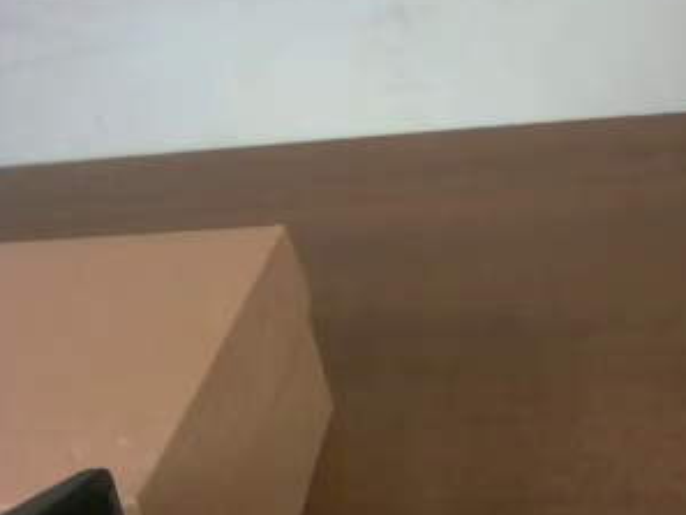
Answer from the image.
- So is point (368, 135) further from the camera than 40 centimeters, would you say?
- Yes.
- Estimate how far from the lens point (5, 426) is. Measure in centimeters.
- It's 23.4 centimeters away.
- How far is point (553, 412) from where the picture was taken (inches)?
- The camera is 12.7 inches from point (553, 412).
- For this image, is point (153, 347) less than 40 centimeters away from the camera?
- Yes.
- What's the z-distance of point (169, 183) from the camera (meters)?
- Its depth is about 0.606 meters.
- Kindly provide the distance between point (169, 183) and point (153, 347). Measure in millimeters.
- It comes to 370 millimeters.
